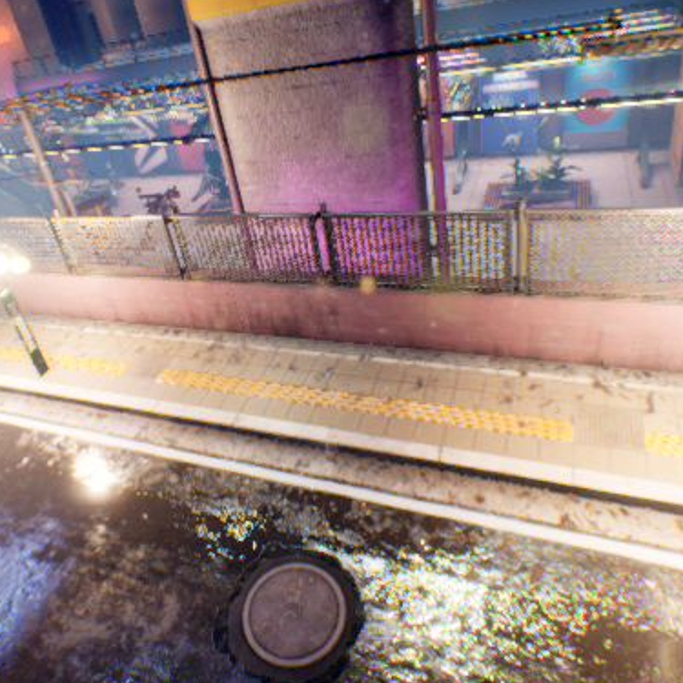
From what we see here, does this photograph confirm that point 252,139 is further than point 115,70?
No

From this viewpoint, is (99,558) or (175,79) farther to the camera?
(175,79)

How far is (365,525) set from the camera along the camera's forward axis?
6.90m

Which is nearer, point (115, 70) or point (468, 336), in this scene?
point (468, 336)

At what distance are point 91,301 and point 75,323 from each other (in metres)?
0.71

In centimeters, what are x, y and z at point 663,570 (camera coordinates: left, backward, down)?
(-291, -624, 208)

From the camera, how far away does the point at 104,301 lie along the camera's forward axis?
10.4 metres

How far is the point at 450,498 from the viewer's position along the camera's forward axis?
23.2 ft

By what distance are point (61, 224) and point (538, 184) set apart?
19.8 meters

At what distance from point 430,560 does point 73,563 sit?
4.10 metres

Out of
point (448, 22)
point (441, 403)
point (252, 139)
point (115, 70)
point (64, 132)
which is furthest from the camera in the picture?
point (115, 70)

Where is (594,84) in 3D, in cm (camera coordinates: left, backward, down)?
(-1089, -2665, -1145)

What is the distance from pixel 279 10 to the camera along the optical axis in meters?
7.86

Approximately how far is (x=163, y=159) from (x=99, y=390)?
29975 mm

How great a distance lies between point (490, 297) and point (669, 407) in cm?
229

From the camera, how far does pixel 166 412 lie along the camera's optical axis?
27.8ft

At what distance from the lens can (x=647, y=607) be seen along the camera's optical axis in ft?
19.6

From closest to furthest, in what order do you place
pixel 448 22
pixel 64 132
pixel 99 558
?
pixel 99 558 → pixel 64 132 → pixel 448 22

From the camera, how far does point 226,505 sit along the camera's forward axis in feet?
23.9

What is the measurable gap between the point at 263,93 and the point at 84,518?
666cm

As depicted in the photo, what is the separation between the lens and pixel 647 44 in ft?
16.7

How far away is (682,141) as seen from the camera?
69.7 feet

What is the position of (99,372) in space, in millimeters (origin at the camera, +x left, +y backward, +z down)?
(4135, -9450, 507)
